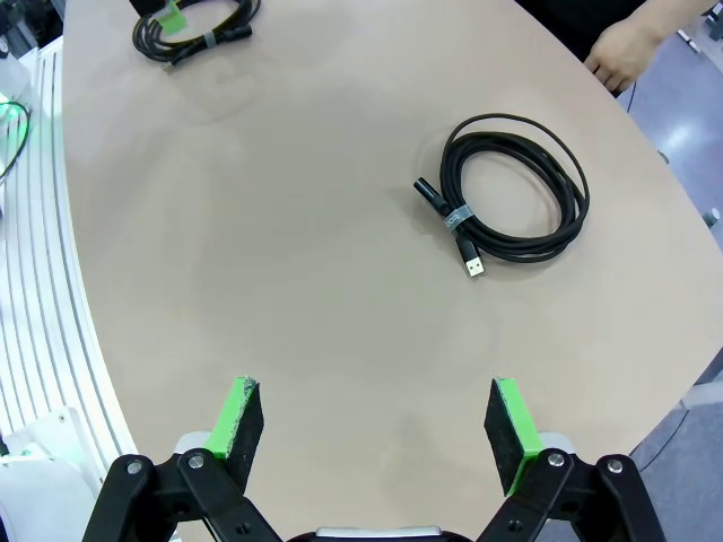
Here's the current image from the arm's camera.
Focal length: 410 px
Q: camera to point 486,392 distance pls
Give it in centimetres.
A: 28.7 cm
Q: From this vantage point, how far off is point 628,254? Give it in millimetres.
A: 324 mm
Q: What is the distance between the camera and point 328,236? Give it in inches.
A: 12.6 in
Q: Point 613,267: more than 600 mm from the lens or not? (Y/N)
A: N
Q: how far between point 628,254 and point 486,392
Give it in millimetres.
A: 194 mm
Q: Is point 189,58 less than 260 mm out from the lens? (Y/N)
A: N
